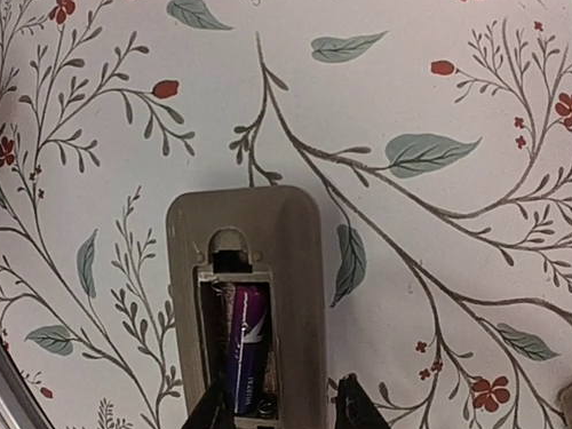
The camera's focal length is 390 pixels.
<question>How wide does the hand have to open to take the purple-wrapped battery?</question>
<answer>0.5 inches</answer>
